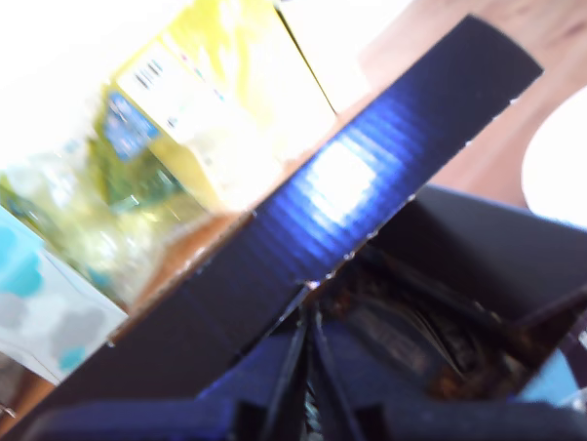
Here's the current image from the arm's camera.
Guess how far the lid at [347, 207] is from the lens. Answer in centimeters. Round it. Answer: Around 13 centimeters.
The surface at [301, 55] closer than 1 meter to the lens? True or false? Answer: True.
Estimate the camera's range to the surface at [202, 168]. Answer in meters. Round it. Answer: Around 0.50 meters.
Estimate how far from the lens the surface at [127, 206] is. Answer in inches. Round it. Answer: Around 20 inches.
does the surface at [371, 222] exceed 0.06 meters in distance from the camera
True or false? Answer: True.
